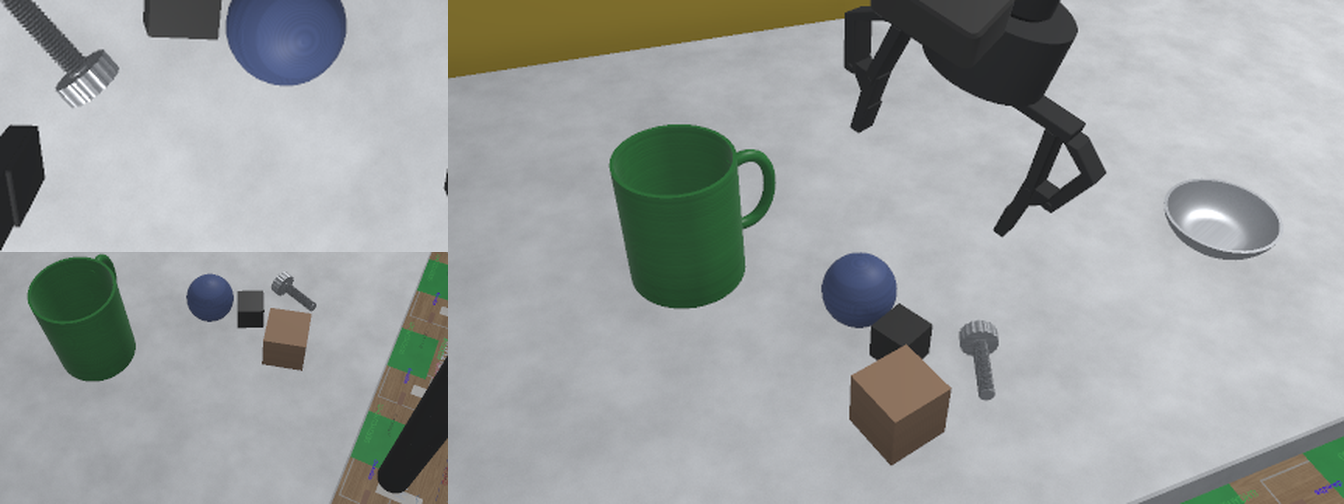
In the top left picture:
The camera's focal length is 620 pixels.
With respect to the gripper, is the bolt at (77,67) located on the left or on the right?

Left for the bolt at (77,67).

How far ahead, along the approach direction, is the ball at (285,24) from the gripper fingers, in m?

Around 0.109 m to go.

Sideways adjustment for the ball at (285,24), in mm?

Maybe 15 mm to the right.

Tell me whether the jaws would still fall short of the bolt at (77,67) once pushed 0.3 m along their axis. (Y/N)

N.

